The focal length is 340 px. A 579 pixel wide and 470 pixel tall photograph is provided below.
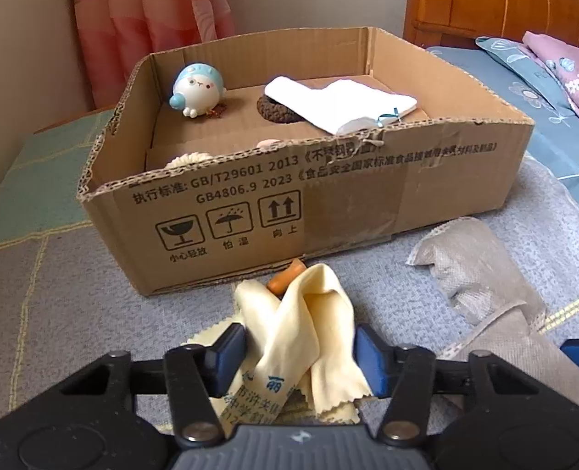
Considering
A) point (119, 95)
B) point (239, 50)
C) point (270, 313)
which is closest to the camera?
point (270, 313)

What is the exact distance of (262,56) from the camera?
1.080 ft

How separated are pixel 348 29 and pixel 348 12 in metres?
0.85

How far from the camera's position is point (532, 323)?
155 mm

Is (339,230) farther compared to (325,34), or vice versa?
(325,34)

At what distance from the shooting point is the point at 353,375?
0.14m

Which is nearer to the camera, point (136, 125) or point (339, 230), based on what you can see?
point (339, 230)

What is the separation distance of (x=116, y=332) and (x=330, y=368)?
117 millimetres

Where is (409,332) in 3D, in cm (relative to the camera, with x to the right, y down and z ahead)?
(6.1, 5.0, 16.2)

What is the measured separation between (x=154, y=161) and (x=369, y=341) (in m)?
0.20

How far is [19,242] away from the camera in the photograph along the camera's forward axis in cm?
21.5

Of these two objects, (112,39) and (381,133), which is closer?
(381,133)

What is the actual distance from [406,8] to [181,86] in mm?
1004

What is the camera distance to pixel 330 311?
148 mm

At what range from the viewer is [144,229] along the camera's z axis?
146mm

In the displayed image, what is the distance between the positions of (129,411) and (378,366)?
0.08 m

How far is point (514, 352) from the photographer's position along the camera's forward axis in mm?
122

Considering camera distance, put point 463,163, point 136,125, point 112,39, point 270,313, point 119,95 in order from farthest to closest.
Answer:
point 119,95 → point 112,39 → point 136,125 → point 463,163 → point 270,313

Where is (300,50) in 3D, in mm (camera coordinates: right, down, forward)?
(11, -201, 334)

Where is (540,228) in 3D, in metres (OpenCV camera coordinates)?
(0.189, -0.007, 0.207)

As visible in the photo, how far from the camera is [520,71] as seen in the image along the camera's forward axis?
2.464 feet

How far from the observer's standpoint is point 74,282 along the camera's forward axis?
18.9 centimetres

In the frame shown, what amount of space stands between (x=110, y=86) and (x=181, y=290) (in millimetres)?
620
